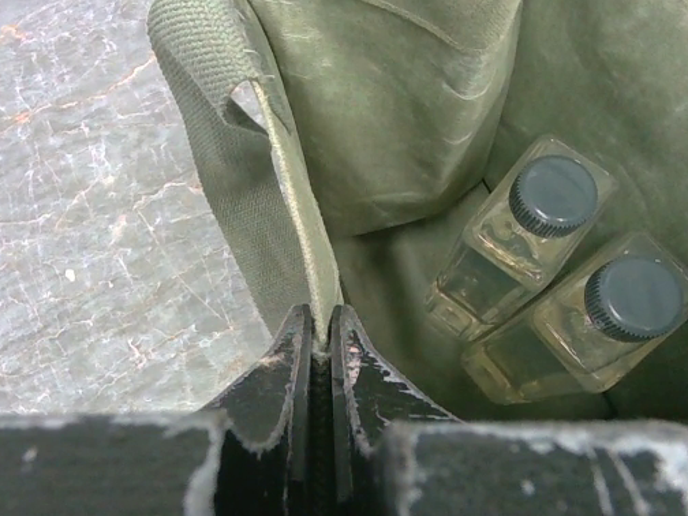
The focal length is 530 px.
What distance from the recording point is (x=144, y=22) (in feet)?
1.571

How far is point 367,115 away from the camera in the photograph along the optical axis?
0.256m

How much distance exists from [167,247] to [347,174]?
18.3 centimetres

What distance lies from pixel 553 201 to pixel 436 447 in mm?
216

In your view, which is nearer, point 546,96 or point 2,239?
point 546,96

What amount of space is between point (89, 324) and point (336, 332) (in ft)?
1.107

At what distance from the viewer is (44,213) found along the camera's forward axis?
1.392 feet

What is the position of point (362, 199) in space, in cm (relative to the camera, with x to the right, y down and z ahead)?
(1.1, -3.6, 33.3)

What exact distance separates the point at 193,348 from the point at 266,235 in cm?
24.1

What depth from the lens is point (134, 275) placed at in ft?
1.337

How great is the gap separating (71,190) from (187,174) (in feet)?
0.317

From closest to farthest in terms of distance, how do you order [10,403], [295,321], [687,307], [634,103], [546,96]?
[295,321], [687,307], [634,103], [546,96], [10,403]

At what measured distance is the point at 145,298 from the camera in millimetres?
402

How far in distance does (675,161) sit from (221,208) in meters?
0.203

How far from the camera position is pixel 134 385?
0.383 m

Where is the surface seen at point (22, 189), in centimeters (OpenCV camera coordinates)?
(-26.6, -5.7, 43.1)

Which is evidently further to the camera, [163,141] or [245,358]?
[163,141]

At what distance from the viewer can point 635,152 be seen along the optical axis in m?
0.258

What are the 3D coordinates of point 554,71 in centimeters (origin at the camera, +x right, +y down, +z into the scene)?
(11.2, -9.9, 28.2)

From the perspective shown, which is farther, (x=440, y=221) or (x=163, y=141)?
(x=163, y=141)

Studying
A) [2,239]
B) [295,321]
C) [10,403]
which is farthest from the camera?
[2,239]

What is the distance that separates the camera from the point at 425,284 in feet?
1.315

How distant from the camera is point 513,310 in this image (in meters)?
0.279
